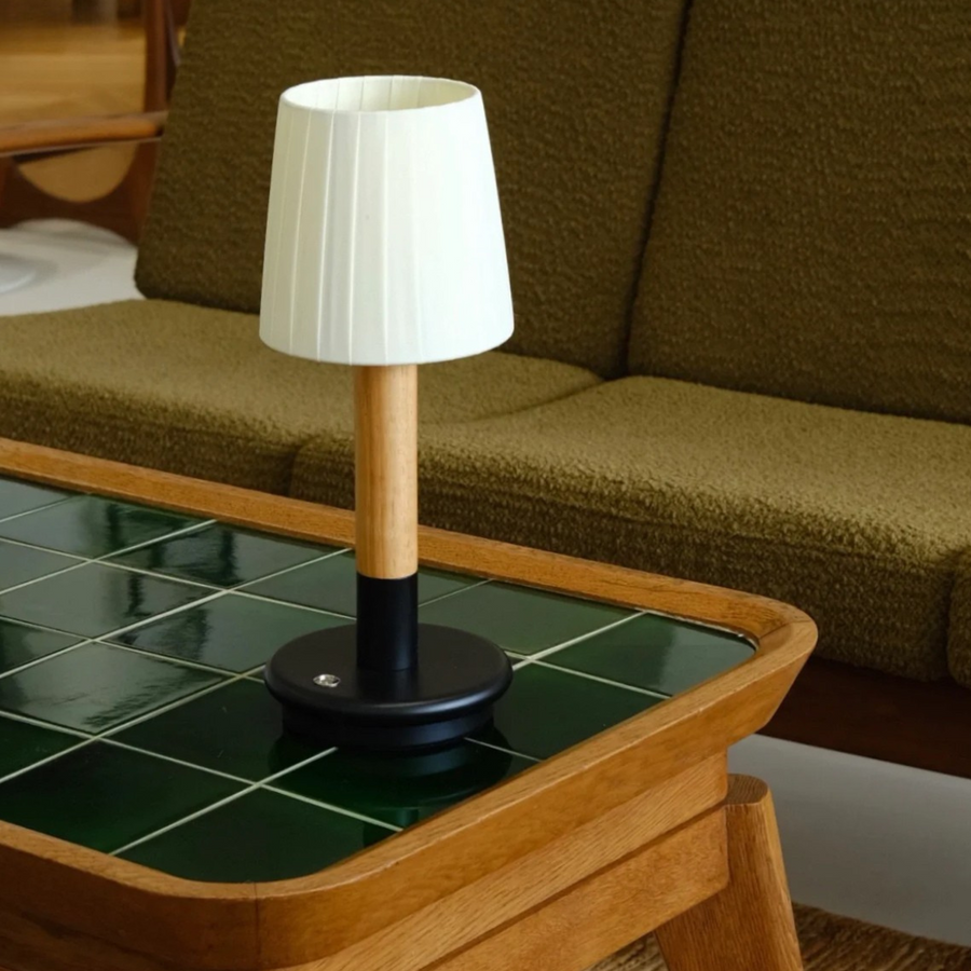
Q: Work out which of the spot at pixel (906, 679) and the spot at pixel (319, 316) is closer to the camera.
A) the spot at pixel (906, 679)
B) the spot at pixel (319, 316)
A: B
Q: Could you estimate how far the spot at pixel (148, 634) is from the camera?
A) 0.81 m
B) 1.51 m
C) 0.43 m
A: B
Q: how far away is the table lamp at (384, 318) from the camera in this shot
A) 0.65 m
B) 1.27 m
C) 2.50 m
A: B
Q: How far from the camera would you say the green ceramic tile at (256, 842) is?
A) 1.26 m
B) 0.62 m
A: A
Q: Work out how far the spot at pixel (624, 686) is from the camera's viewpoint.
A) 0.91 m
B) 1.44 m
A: B
